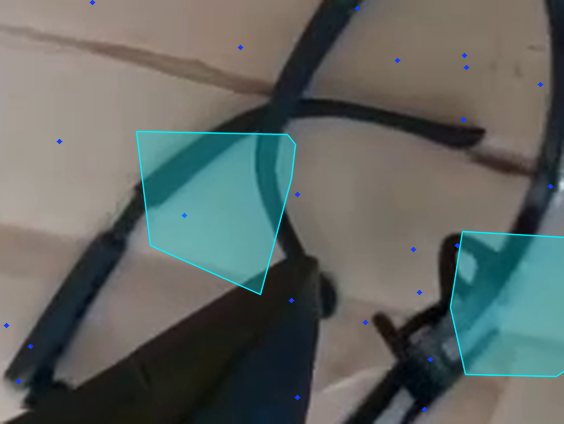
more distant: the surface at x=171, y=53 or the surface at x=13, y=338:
the surface at x=13, y=338
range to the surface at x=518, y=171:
16 cm
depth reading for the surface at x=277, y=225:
17 cm
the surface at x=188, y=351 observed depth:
8 cm
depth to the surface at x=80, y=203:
17 cm
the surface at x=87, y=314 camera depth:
18 cm
